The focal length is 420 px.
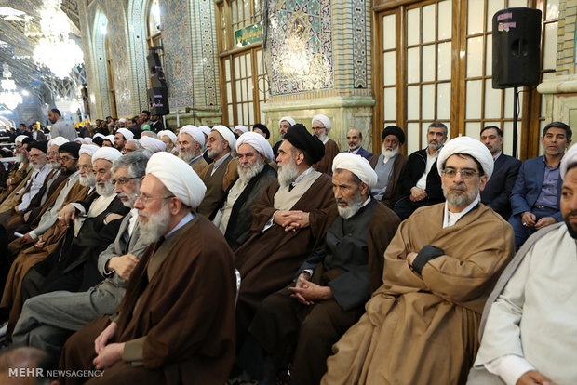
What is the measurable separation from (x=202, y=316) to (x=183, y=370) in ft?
0.74

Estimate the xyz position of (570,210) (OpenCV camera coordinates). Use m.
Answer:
(0.95, 0.06, 1.42)

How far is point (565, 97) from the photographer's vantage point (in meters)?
3.54

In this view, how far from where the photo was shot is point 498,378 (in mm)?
1541

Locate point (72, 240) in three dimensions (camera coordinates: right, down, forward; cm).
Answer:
(-165, 36, 319)

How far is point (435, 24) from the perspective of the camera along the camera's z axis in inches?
205

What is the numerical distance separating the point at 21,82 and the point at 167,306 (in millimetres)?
42107

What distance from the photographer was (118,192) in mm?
2730

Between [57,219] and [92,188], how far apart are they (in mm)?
406

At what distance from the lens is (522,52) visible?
3.70 m

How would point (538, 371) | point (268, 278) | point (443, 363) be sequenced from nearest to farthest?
1. point (538, 371)
2. point (443, 363)
3. point (268, 278)

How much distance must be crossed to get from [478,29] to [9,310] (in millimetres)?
5428

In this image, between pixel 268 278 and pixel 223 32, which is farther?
pixel 223 32

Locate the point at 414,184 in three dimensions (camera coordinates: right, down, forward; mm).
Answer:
(1245, -78, 4145)

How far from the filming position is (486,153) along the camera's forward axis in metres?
2.08

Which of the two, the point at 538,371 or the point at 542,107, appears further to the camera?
the point at 542,107

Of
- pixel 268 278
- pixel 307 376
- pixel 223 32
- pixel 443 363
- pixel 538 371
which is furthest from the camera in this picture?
pixel 223 32

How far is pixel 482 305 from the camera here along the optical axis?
1814 mm

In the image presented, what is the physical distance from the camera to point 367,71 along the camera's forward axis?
5.92 metres

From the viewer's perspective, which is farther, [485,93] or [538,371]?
[485,93]

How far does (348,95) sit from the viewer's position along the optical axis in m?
5.78

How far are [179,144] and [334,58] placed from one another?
2.44 meters

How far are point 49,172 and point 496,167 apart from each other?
5.05 metres
